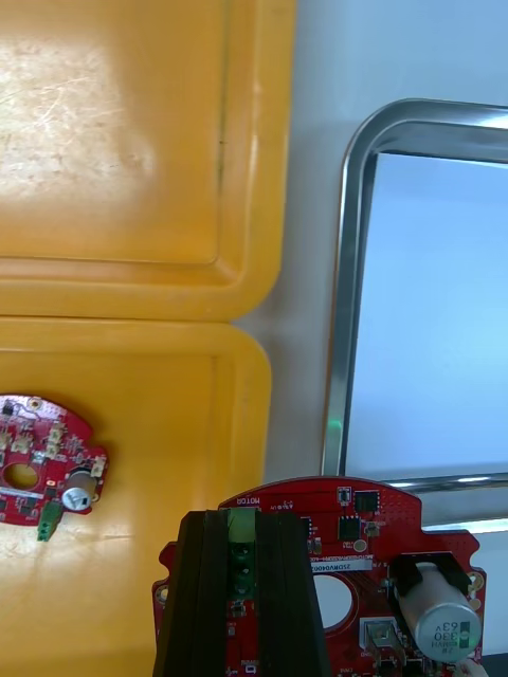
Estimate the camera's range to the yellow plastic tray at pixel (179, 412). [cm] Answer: 25.2
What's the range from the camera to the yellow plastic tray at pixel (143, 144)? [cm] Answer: 21.9
